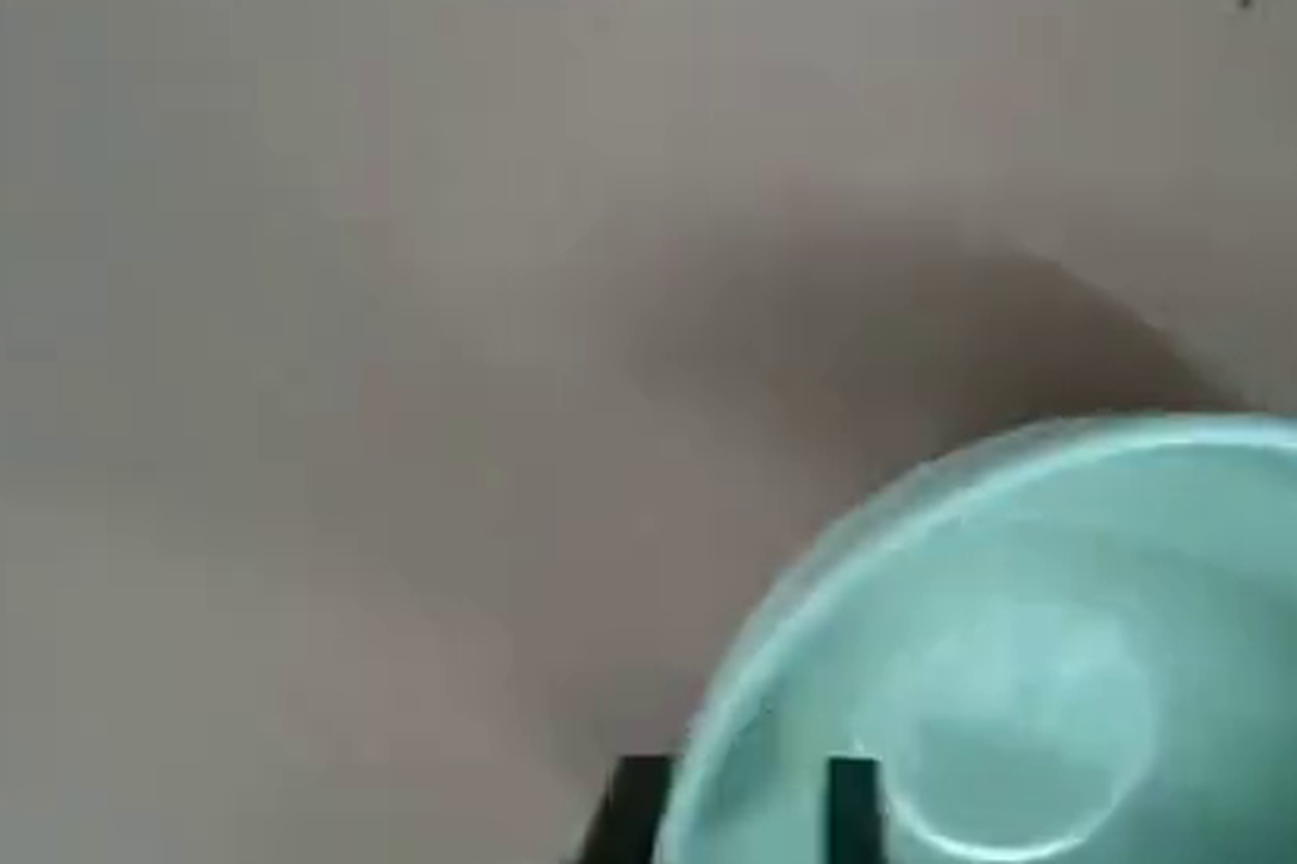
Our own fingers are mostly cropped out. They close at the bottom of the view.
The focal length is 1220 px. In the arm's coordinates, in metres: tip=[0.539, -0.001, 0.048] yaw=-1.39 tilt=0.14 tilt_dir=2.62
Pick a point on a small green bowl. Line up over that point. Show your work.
Small green bowl: pixel (1220, 680)
Spot straight below the gripper: (754, 814)
Gap right in the picture ≈ 0.065 m
Gap up in the picture ≈ 0.009 m
Picture right, in the arm's axes = (cos(yaw), sin(yaw)) = (cos(-1.39), sin(-1.39)) = (0.180, -0.984)
Picture up, in the arm's axes = (-sin(yaw), cos(yaw)) = (0.984, 0.180)
Move = gap right × picture right + gap up × picture up = 0.065 × (0.180, -0.984) + 0.009 × (0.984, 0.180) = (0.021, -0.062) m
Goal = tip + move = (0.539, -0.001) + (0.021, -0.062) = (0.560, -0.063) m
Length of the move = √(0.021² + (-0.062)²) = 0.065 m
Already lined up (within 0.02 m)? 0.065 ≥ 0.02, so no
